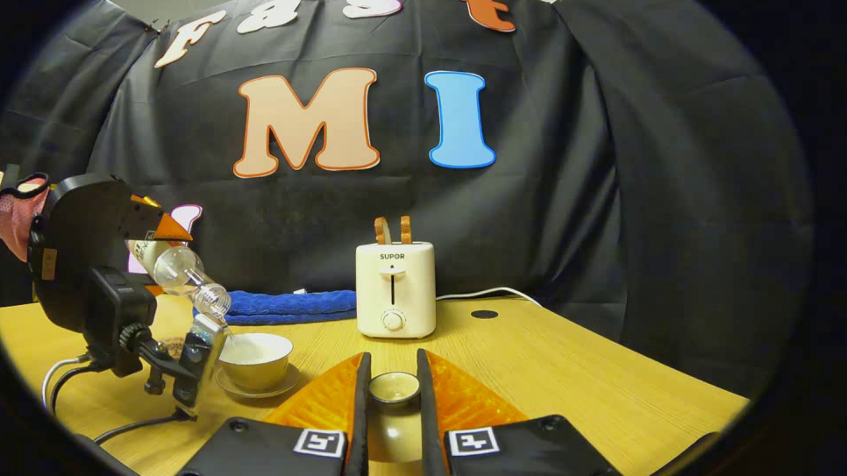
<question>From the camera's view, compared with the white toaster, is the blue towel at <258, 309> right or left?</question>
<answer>left</answer>
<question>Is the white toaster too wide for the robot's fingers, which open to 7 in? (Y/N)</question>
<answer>N</answer>
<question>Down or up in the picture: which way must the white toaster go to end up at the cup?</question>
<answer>down</answer>
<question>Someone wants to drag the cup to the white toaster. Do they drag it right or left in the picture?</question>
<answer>right</answer>
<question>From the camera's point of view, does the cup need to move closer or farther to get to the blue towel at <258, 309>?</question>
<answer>farther</answer>
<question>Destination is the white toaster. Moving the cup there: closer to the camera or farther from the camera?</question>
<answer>farther</answer>
